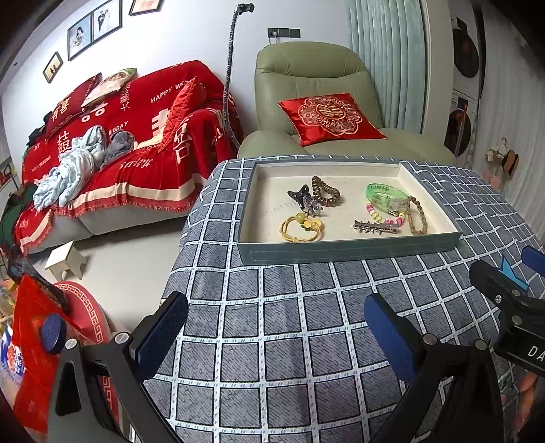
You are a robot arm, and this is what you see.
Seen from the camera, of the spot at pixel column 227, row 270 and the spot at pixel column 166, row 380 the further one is the spot at pixel column 227, row 270.
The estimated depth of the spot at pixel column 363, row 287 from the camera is 0.200 metres.
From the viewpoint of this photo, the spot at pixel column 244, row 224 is 0.250 metres away.
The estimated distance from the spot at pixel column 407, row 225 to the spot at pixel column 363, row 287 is 0.134 metres.
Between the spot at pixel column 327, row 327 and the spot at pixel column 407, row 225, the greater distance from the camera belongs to the spot at pixel column 407, row 225.
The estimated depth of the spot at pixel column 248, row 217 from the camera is 0.277 metres.
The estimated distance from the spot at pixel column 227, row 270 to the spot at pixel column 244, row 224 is 0.058 metres.
